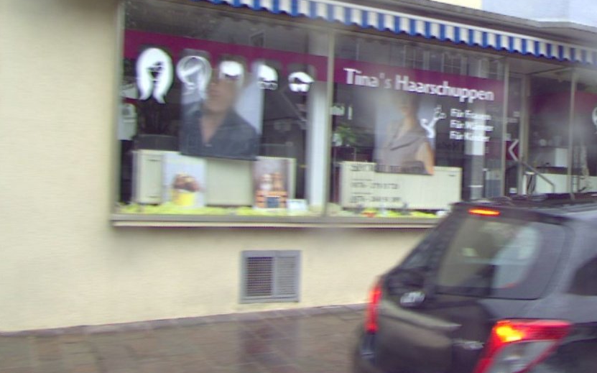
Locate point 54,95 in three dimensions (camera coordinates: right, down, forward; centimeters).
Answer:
(-218, -79, 687)

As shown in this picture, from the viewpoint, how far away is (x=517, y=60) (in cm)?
946

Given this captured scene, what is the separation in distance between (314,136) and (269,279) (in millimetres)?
1580

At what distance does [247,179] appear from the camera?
25.0 ft

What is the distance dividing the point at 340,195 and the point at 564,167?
3.28 meters

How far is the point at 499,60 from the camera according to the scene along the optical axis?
873 centimetres

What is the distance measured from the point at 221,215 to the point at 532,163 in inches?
200

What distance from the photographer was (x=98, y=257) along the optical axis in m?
7.04

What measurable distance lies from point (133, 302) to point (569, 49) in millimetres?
5861

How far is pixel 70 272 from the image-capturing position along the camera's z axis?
6.93 meters

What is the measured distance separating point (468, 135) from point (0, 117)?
16.9 feet

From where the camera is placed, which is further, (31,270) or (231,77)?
(231,77)

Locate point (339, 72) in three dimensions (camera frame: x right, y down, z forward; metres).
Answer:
(0.46, -1.21, 7.82)

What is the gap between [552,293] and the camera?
287cm

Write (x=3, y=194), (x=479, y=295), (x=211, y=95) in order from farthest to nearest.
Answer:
(x=211, y=95), (x=3, y=194), (x=479, y=295)

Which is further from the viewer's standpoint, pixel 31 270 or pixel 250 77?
pixel 250 77

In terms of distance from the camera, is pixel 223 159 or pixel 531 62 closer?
pixel 223 159

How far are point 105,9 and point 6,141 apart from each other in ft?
4.80

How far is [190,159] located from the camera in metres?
7.35

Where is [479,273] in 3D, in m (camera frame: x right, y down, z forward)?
(0.96, 0.44, 3.65)

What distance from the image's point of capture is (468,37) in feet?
26.4

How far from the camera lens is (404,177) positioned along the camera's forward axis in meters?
8.30

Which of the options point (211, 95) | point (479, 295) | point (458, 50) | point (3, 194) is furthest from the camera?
point (458, 50)
